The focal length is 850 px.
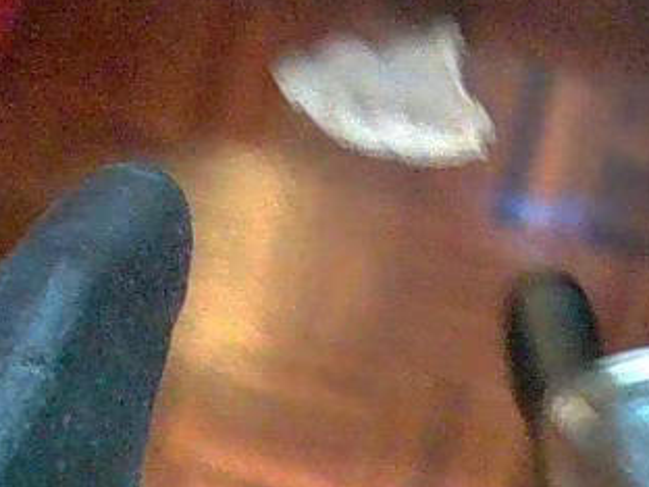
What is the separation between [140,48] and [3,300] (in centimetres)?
65.1

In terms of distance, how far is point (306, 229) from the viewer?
681mm

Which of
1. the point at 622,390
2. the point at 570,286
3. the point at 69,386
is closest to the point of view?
the point at 69,386

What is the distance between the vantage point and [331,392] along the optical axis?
69.2cm

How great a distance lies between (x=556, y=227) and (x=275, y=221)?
223 mm

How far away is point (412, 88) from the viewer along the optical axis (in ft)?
2.110

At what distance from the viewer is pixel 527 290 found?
2.117ft

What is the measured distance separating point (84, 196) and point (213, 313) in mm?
617

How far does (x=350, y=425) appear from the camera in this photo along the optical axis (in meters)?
0.693

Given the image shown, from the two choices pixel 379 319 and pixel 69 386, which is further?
pixel 379 319

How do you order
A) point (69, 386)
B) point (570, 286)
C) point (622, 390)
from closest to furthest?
1. point (69, 386)
2. point (622, 390)
3. point (570, 286)

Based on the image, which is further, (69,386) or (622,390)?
(622,390)

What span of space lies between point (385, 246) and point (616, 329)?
0.192 metres

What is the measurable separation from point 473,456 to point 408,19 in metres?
0.350

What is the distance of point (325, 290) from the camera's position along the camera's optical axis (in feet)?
2.243

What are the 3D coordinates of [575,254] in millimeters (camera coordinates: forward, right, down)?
(652, 197, 9)

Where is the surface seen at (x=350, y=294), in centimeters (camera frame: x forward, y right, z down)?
(68.1, 2.2, 4.0)

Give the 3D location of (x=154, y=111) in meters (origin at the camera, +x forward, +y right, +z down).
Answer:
(0.691, -0.136, -0.108)

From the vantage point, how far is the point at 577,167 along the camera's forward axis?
2.118ft

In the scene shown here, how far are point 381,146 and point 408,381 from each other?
18.8cm

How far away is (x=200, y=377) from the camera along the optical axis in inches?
27.85

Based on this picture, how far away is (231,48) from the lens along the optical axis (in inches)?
26.62
